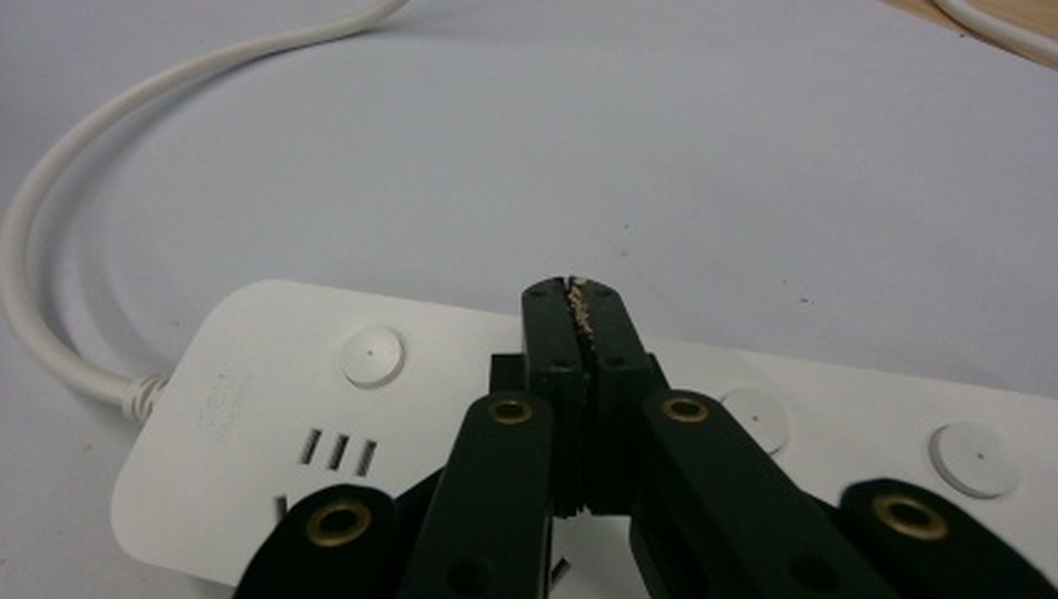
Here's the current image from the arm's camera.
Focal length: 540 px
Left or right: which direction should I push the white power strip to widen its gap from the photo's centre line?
left
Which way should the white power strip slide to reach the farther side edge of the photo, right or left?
right
